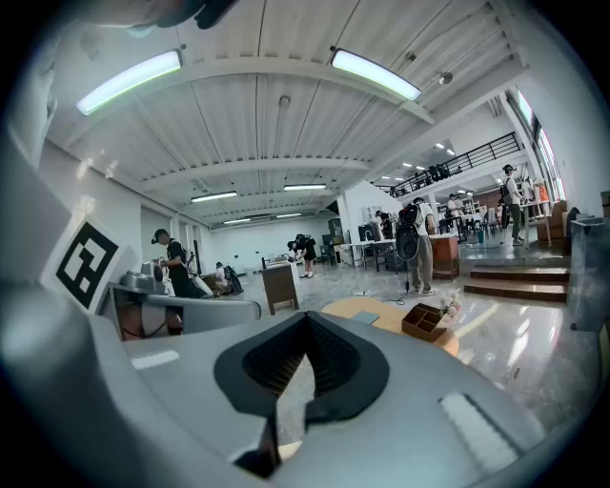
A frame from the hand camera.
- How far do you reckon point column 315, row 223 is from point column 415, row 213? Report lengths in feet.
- 13.6 feet
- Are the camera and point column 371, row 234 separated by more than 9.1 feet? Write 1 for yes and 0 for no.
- 1
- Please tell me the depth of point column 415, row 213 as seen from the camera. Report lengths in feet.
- 5.2 feet
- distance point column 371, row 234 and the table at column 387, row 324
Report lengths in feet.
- 12.5 feet
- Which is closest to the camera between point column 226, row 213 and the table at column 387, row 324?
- the table at column 387, row 324
